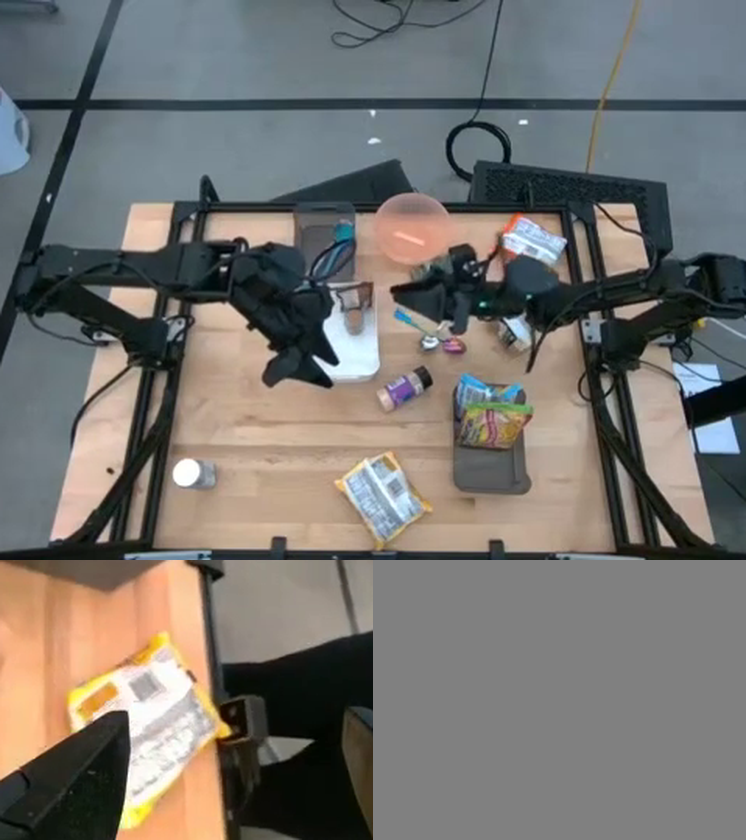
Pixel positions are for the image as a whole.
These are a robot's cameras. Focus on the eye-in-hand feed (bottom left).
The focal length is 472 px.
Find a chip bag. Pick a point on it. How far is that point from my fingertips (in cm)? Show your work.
Where the fingertips would meet: at (233, 724), depth ~ 11.0 cm
Chip bag: at (150, 724), depth ~ 40.0 cm
Ahead = object depth - fingertip depth = 40.0 - 11.0 = 29.0 cm
Right of the fingertips ~ -4.3 cm
Down from the fingertips ~ 5.1 cm
Distance = sqrt(ahead**2 + right**2 + down**2) = sqrt(29.0**2 + (-4.3)**2 + 5.1**2) = 29.8 cm
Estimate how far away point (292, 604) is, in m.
2.147
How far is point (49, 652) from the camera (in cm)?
40.8
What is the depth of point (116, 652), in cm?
45.1
